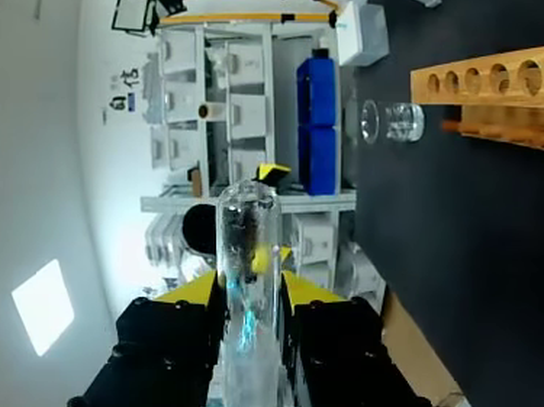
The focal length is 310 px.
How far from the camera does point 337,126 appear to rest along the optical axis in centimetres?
179.7

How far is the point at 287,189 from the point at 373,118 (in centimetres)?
186.4

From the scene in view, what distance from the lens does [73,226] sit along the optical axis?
229.2 cm

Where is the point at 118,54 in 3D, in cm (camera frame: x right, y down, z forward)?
(-128.9, -122.6, 210.8)

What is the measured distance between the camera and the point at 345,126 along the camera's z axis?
2112 millimetres

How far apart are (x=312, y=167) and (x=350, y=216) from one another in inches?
24.50

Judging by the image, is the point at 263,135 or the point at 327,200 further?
the point at 327,200

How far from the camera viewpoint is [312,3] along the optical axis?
6.517ft

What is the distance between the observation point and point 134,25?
4.519 ft

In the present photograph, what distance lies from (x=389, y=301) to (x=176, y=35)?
2.47 meters

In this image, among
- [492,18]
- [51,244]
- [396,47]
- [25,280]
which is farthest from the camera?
[51,244]

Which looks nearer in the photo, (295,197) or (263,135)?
(263,135)

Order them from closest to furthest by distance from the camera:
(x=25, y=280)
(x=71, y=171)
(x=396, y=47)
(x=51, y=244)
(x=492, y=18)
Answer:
1. (x=492, y=18)
2. (x=396, y=47)
3. (x=25, y=280)
4. (x=51, y=244)
5. (x=71, y=171)

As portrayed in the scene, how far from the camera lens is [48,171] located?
1913 millimetres

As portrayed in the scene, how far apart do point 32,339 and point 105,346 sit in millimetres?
1280

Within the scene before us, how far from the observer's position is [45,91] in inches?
69.17

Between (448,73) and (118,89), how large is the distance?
8.502 feet

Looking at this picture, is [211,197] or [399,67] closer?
[399,67]

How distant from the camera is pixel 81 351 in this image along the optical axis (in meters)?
2.25

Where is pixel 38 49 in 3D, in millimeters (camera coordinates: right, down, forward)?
(-1734, -1084, 1561)

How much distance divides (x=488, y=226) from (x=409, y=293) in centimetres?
22.8

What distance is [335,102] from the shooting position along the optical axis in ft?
5.70

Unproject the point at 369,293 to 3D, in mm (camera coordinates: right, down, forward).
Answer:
(759, 716, 2247)
